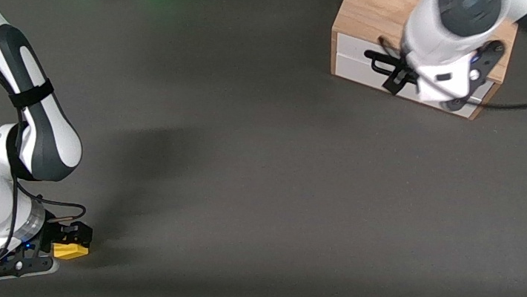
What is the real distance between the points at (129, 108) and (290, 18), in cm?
44.6
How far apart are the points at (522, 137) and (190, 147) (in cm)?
74.8
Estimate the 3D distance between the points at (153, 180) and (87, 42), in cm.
41.5
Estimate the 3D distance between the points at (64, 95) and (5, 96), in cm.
14.8
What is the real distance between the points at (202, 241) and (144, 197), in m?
0.168
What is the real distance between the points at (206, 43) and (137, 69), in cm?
17.9
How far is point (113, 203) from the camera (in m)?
1.065
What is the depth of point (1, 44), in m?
0.693
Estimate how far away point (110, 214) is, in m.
1.055
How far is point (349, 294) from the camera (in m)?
0.984
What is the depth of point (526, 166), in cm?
105.6
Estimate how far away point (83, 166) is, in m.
1.103
